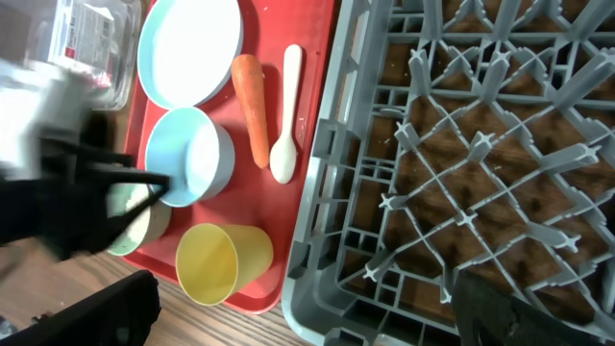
[request] the point at (493, 232) further from lens than the point at (18, 42)
A: No B: Yes
[reply] A: No
[request] the point at (187, 203) further from lens than the point at (557, 260)
A: No B: Yes
[reply] B: Yes
[request] the point at (311, 291) further from lens than the point at (182, 141)
A: Yes B: No
[reply] B: No
[request] Give me the range from the camera to the point at (280, 40).
A: 5.1 inches B: 14.7 inches C: 24.9 inches D: 8.7 inches
[reply] B: 14.7 inches
